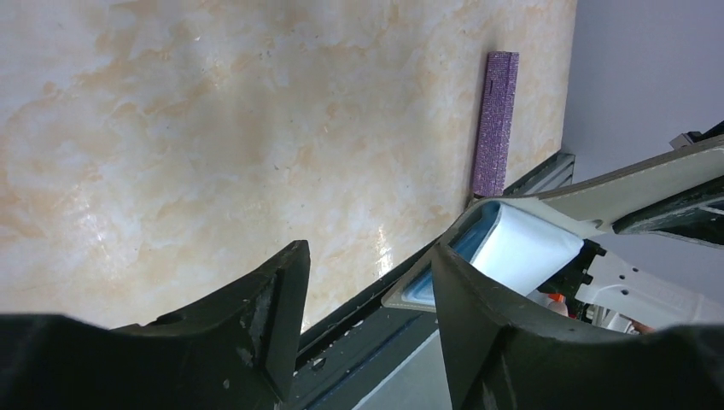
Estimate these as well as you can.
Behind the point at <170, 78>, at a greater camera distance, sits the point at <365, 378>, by 0.23 meters.
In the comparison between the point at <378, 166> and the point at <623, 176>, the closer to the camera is the point at <623, 176>.
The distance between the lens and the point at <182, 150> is 0.26 meters.
